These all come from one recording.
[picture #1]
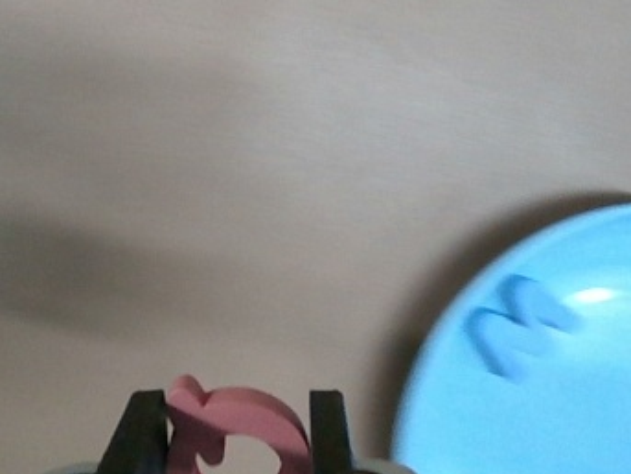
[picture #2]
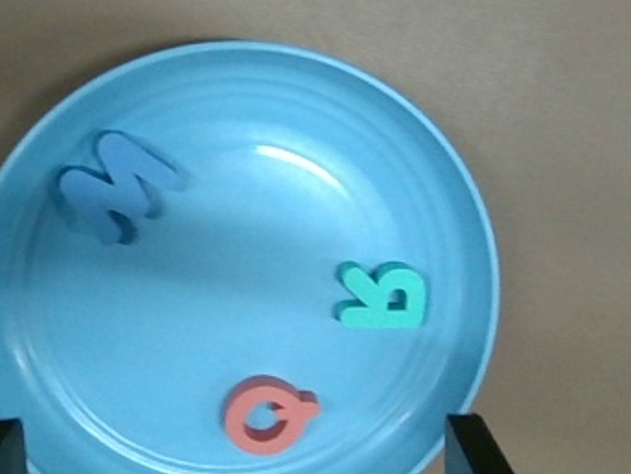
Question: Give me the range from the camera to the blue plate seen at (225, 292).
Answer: 284 mm

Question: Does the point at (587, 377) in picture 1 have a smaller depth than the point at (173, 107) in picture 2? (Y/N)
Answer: N

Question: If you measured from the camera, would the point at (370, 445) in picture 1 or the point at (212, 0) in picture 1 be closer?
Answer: the point at (212, 0) in picture 1

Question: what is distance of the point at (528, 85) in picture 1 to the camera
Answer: 283 mm

